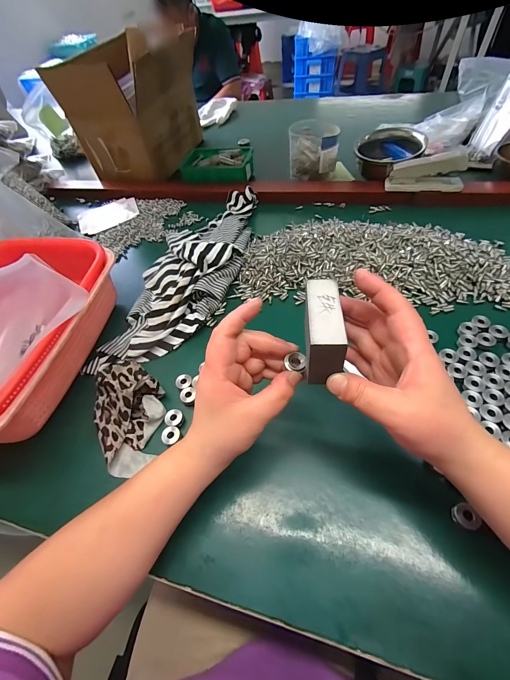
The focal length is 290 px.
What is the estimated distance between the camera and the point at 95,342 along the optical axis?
0.405 m

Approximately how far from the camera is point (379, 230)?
0.477m

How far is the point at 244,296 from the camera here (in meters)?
0.443

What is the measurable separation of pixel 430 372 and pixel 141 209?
0.614 metres

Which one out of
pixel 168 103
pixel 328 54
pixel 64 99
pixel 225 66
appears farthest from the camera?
pixel 328 54

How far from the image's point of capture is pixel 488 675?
0.202 m

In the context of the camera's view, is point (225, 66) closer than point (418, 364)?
No

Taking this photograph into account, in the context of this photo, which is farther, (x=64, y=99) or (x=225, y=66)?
(x=225, y=66)

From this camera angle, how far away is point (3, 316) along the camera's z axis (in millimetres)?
407

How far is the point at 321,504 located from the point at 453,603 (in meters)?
0.114

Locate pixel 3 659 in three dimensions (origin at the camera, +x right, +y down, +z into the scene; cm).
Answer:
(-15.9, 20.2, 18.5)

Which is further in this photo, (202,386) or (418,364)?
(202,386)

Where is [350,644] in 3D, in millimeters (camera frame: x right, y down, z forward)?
(70, 225, 217)

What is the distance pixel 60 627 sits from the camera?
20.5 cm

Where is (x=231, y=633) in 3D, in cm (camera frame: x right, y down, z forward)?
(-3.1, 39.1, 39.1)

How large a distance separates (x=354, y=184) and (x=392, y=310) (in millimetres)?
505

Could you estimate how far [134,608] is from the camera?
1.702 feet

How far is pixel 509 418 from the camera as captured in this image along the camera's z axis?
28.9cm

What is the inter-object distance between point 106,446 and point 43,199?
0.556 m

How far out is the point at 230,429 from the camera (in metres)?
0.231

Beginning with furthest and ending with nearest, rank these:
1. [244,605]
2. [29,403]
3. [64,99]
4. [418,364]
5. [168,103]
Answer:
[168,103] > [64,99] > [29,403] > [244,605] > [418,364]

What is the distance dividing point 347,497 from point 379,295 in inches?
7.34

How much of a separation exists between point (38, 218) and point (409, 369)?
57.4cm
